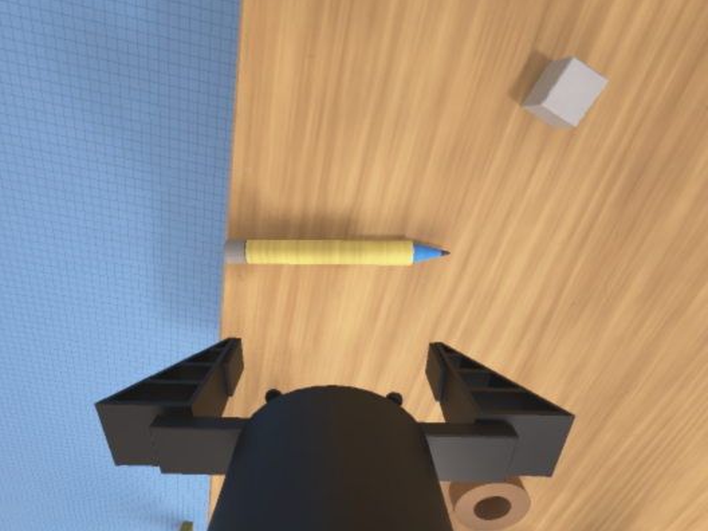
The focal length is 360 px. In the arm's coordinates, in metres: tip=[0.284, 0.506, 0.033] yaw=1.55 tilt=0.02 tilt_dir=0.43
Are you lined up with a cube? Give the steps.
Cube: at (565, 93)
Spot straight below the gripper: (335, 283)
Gap right in the picture ≈ 0.107 m
Gap up in the picture ≈ 0.107 m
Picture right, in the arm's axes = (cos(yaw), sin(yaw)) = (cos(1.55), sin(1.55)) = (0.021, 1.000)
Picture up, in the arm's axes = (-sin(yaw), cos(yaw)) = (-1.000, 0.021)
Move = gap right × picture right + gap up × picture up = 0.107 × (0.021, 1.000) + 0.107 × (-1.000, 0.021) = (-0.105, 0.109) m
New position = tip + move = (0.284, 0.506) + (-0.105, 0.109) = (0.179, 0.615) m
Length of the move = √((-0.105)² + 0.109²) = 0.151 m
Lined up (within 0.02 m)? 0.151 ≥ 0.02, so no
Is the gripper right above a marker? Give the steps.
Marker: at (327, 252)
Spot straight below the gripper: (335, 283)
Gap right in the picture ≈ -0.006 m
Gap up in the picture ≈ 0.026 m
Picture right, in the arm's axes = (cos(yaw), sin(yaw)) = (cos(1.55), sin(1.55)) = (0.021, 1.000)
Picture up, in the arm's axes = (-sin(yaw), cos(yaw)) = (-1.000, 0.021)
Move = gap right × picture right + gap up × picture up = -0.006 × (0.021, 1.000) + 0.026 × (-1.000, 0.021) = (-0.026, -0.005) m
New position = tip + move = (0.284, 0.506) + (-0.026, -0.005) = (0.258, 0.501) m
Length of the move = √((-0.026)² + (-0.005)²) = 0.026 m
Lined up (within 0.02 m)? 0.026 ≥ 0.02, so no
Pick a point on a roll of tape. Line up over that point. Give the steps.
Roll of tape: at (492, 507)
Spot straight below the gripper: (335, 283)
Gap right in the picture ≈ 0.144 m
Gap up in the picture ≈ -0.212 m
Picture right, in the arm's axes = (cos(yaw), sin(yaw)) = (cos(1.55), sin(1.55)) = (0.021, 1.000)
Picture up, in the arm's axes = (-sin(yaw), cos(yaw)) = (-1.000, 0.021)
Move = gap right × picture right + gap up × picture up = 0.144 × (0.021, 1.000) + (-0.212) × (-1.000, 0.021) = (0.215, 0.140) m
New position = tip + move = (0.284, 0.506) + (0.215, 0.140) = (0.499, 0.646) m
Length of the move = √(0.215² + 0.140²) = 0.257 m
Already lined up (within 0.02 m)? 0.257 ≥ 0.02, so no
